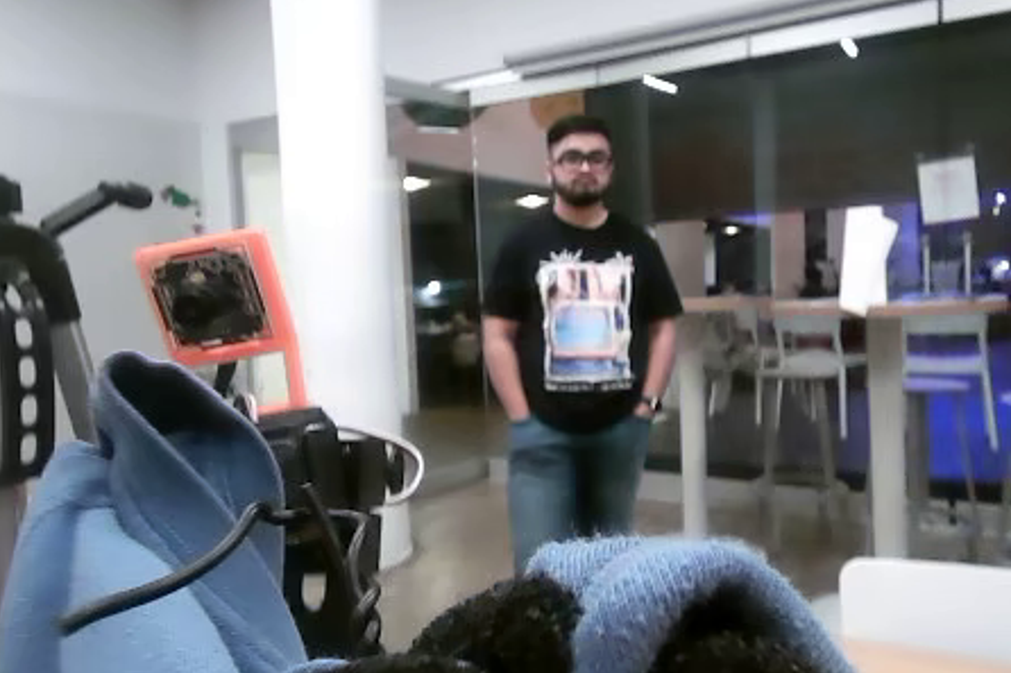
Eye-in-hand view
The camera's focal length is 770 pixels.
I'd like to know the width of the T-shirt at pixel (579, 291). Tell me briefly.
Probably around 0.40 m.
